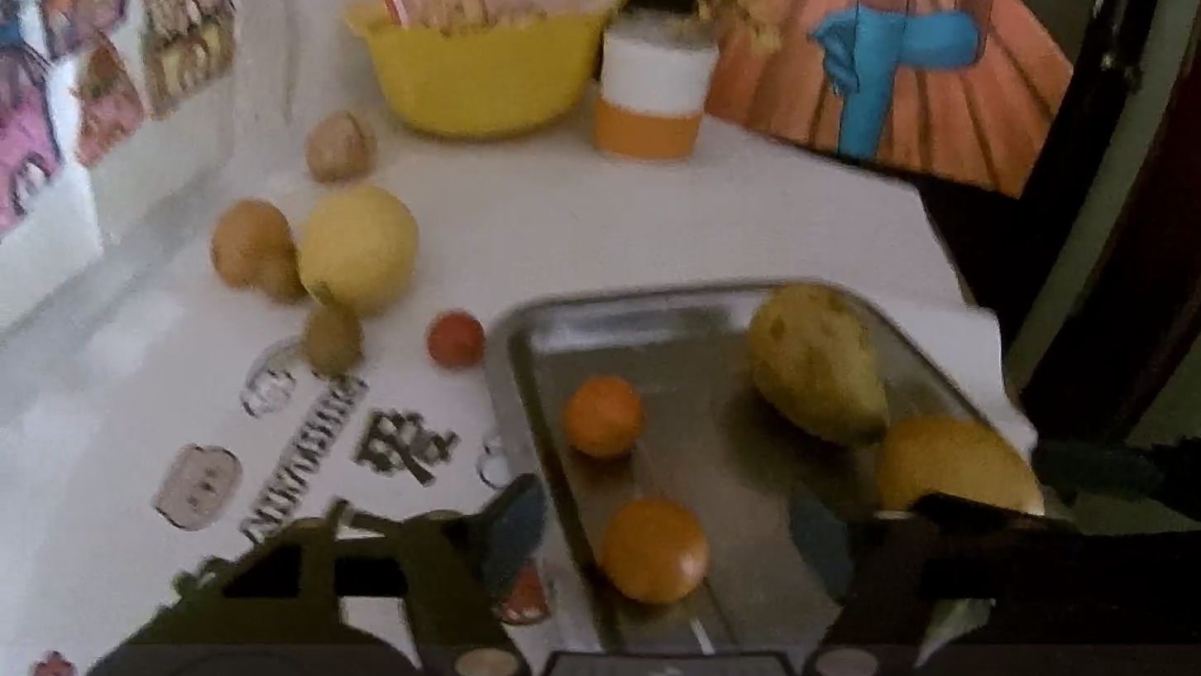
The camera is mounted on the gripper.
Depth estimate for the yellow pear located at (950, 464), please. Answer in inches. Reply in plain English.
The yellow pear located at (950, 464) has a depth from the camera of 7.2 in.
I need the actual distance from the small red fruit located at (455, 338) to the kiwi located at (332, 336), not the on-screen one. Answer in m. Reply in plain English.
The direct distance between the small red fruit located at (455, 338) and the kiwi located at (332, 336) works out to 0.052 m.
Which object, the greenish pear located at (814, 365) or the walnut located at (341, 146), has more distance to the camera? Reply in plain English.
Between the greenish pear located at (814, 365) and the walnut located at (341, 146), the one lying at greater depth is the walnut.
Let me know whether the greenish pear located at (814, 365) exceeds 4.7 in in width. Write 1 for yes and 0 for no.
0
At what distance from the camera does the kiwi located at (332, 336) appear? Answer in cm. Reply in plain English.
The camera sees the kiwi located at (332, 336) at a depth of 22.2 cm.
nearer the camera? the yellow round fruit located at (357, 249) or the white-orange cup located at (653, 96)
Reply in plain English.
In the depth comparison of the yellow round fruit located at (357, 249) and the white-orange cup located at (653, 96), the closer one is the yellow round fruit.
